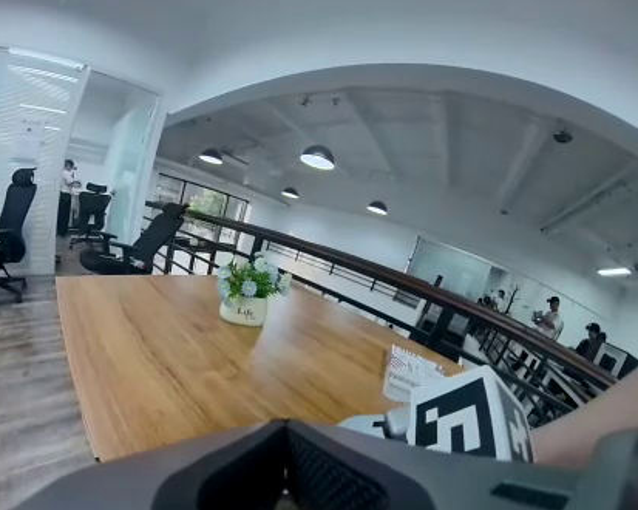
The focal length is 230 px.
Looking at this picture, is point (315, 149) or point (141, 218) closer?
point (141, 218)

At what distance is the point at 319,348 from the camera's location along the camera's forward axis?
566mm

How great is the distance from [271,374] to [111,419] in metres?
0.275

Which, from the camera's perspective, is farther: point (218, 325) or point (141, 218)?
point (141, 218)

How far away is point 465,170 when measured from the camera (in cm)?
419.7

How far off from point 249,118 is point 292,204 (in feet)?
8.545

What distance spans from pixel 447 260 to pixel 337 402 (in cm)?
625.0

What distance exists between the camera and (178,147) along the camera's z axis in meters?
4.569

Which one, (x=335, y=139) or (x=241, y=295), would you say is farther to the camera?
(x=335, y=139)

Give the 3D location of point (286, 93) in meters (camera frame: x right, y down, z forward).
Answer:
(-0.220, -1.343, 1.799)

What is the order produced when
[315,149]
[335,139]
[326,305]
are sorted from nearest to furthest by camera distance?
1. [326,305]
2. [315,149]
3. [335,139]

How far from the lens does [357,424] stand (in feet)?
0.608

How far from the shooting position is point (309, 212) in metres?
6.515

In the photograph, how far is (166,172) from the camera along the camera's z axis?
4.790 metres

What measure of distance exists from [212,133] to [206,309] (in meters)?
5.539

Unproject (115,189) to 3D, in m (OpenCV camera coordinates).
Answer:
(-2.972, -1.150, 2.743)

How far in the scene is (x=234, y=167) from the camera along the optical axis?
550.1cm

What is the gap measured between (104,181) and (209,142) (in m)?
2.593

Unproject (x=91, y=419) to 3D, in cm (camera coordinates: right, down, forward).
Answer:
(-26.0, 18.1, 14.7)

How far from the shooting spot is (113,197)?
2.771m

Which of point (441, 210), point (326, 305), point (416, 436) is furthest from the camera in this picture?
point (441, 210)

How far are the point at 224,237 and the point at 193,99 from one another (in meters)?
4.309

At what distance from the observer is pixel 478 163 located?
3794mm
